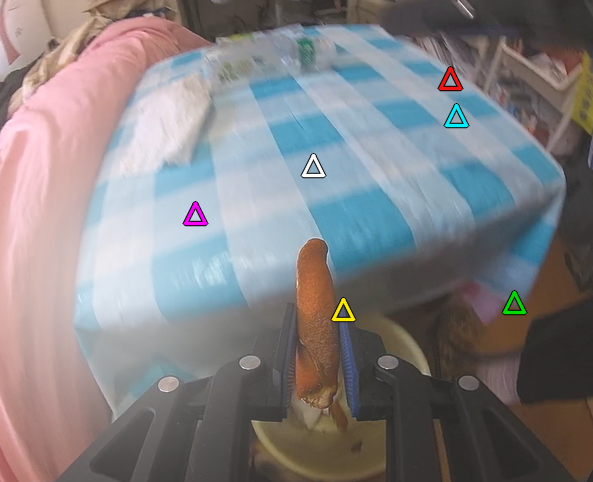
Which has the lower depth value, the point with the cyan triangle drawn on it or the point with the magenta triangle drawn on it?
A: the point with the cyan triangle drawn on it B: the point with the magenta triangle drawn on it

B

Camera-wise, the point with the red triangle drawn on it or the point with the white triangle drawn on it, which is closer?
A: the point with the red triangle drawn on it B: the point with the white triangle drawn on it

B

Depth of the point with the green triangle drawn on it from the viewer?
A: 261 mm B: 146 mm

A

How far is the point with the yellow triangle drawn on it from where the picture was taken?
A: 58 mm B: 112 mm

B

